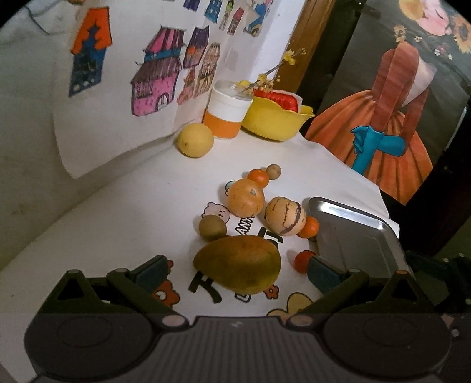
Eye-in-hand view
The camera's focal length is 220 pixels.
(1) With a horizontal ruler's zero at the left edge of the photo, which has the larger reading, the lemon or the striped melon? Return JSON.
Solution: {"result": "the striped melon"}
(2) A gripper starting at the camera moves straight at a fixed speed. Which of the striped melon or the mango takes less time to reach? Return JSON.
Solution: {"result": "the mango"}
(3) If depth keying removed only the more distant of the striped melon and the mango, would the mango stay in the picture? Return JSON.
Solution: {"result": "yes"}
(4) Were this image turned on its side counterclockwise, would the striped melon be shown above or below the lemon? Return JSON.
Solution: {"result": "above"}
